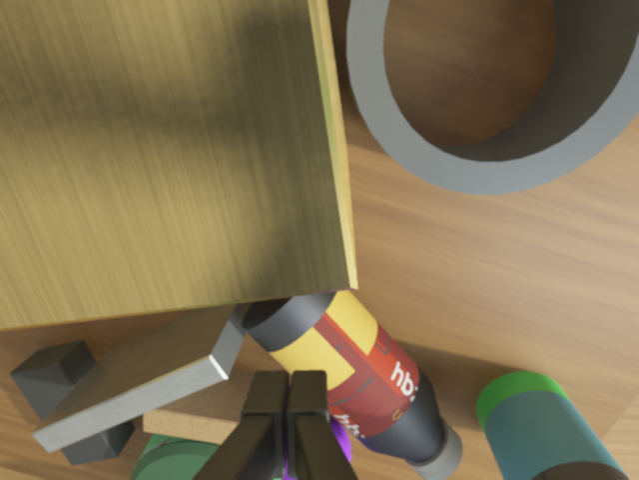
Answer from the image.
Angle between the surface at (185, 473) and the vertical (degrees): 90
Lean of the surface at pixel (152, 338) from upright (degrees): 0
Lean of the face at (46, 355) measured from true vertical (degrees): 0
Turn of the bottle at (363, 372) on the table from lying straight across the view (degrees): 49
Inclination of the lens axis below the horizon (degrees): 69
